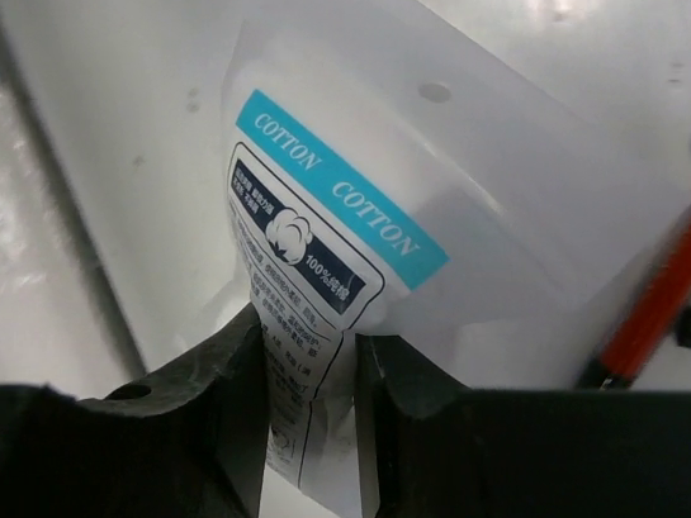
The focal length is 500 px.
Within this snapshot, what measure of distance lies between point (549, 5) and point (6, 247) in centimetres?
27.0

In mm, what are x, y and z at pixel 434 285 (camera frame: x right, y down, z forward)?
(19, 6, 108)

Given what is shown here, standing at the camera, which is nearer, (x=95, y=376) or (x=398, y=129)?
(x=398, y=129)

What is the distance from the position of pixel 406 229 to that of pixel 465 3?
0.087 meters

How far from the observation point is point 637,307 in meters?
0.154

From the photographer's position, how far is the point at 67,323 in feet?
0.842

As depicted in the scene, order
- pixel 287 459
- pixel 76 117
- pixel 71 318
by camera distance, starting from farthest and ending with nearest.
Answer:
pixel 71 318 > pixel 76 117 > pixel 287 459

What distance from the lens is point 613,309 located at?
16.2 cm

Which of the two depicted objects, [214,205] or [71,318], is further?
[71,318]

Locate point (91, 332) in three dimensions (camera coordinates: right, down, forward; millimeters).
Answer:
(-130, 38, 252)

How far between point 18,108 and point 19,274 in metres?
0.088

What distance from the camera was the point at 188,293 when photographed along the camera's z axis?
22.7 cm

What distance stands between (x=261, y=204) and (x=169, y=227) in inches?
4.81

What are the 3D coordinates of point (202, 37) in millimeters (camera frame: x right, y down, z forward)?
(-54, -83, 181)

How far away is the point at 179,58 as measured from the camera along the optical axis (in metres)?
0.187

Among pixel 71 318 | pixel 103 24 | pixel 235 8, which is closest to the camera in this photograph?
pixel 235 8

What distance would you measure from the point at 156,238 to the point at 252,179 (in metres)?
0.130

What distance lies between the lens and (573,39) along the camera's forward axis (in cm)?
14.0

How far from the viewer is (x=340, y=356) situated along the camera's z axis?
115 mm

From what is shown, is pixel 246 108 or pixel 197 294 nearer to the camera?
pixel 246 108

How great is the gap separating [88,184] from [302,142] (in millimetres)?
165

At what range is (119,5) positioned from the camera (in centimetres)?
18.9

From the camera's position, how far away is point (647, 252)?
15.2 centimetres
